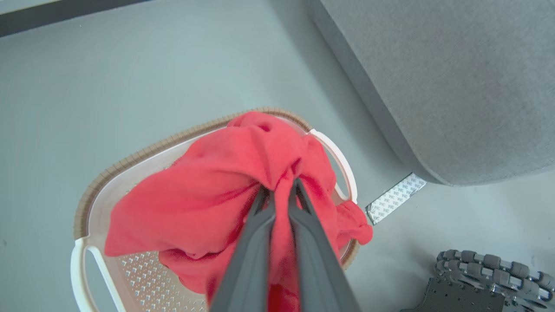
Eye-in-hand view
less depth (the spot at 423,17 vs the spot at 415,265) = spot at 423,17
Distance (the spot at 62,282, the white studded strip at 397,196) (meters) = 0.646
distance from camera to the spot at 506,72 (meters) = 0.229
sensor-to-white studded strip at 397,196 distance (meters) = 0.488
true distance the spot at 506,72 to the spot at 423,17 (meters) = 0.118
